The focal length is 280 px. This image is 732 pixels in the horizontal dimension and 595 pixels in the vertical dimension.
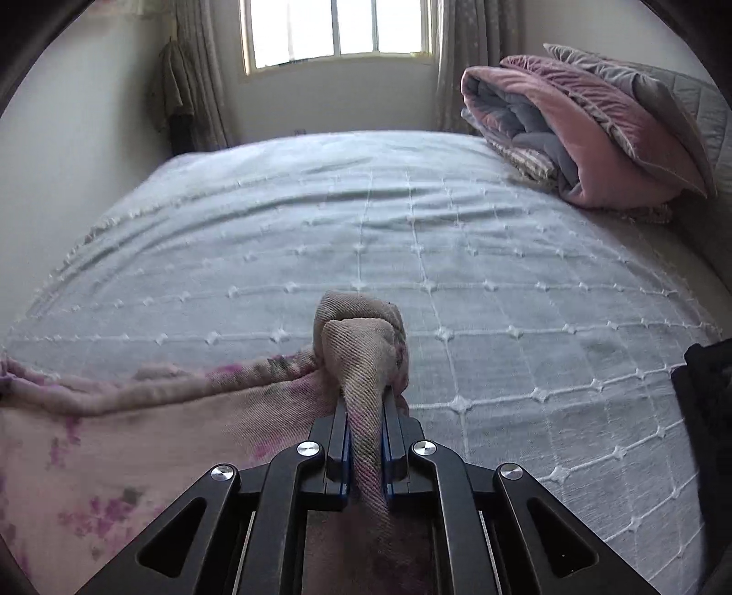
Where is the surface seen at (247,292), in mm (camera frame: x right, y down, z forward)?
(-129, -30, 284)

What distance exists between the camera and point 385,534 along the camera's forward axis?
73 mm

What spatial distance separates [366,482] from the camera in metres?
0.082

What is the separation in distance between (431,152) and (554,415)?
0.751 m

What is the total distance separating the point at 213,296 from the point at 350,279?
6.08 inches

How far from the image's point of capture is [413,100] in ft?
4.920

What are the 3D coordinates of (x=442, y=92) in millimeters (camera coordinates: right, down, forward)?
(479, -1463, 1332)

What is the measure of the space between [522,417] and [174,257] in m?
0.474

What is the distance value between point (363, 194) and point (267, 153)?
57.6 cm

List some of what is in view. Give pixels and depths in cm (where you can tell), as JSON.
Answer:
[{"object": "dark cloth", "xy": [704, 412]}, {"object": "bed", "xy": [411, 238], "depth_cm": 34.8}]

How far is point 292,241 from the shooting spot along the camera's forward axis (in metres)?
0.348

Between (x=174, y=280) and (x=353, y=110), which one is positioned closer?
(x=174, y=280)

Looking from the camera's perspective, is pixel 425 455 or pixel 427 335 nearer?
pixel 425 455

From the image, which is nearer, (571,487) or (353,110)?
(571,487)

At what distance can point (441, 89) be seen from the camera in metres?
1.322

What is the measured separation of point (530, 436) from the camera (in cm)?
16.9

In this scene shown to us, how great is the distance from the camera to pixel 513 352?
0.730 feet

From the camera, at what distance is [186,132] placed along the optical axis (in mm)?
1333
